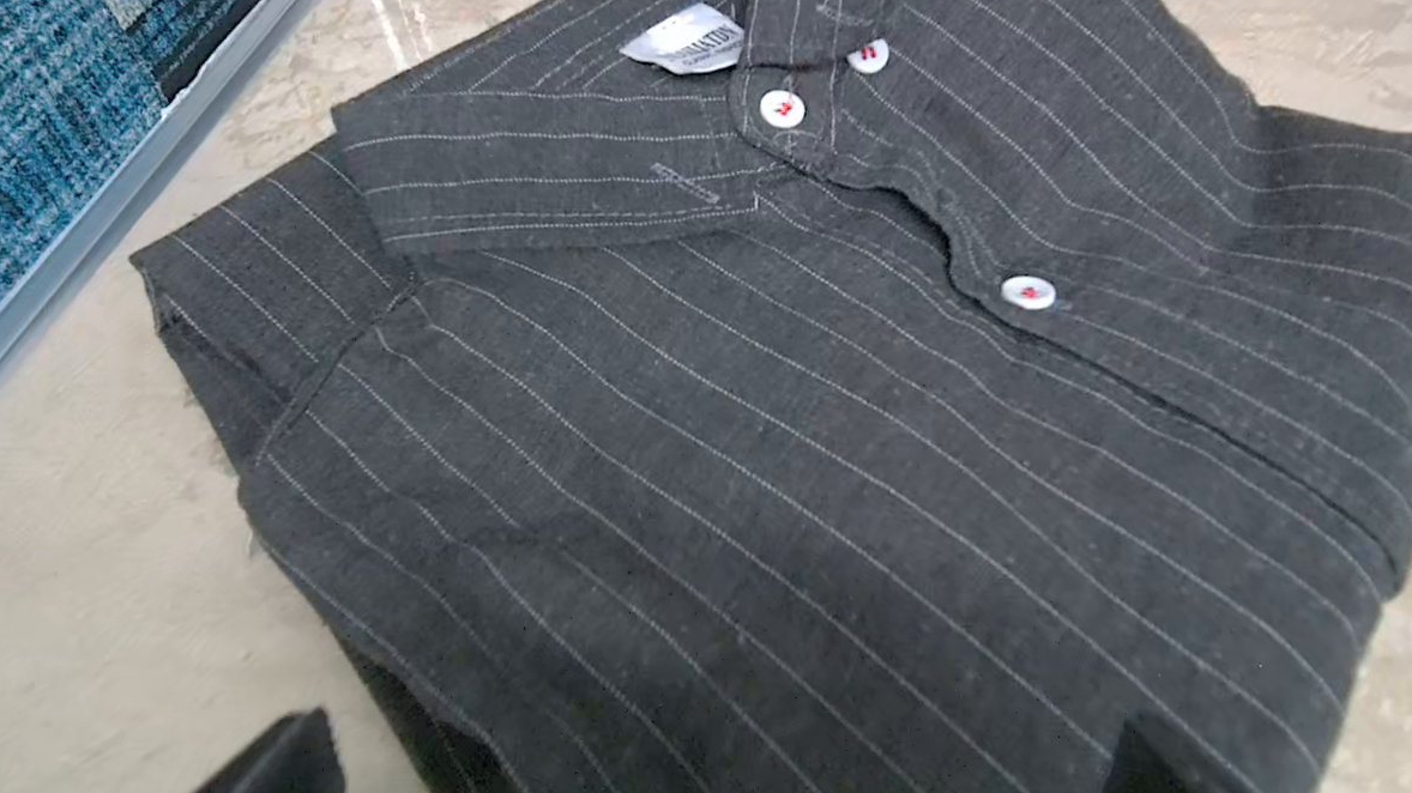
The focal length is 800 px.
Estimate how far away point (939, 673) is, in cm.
13.5
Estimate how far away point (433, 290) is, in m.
0.196
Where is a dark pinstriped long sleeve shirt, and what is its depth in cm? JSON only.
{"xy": [856, 416], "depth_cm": 16.4}
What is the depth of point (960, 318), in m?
0.181
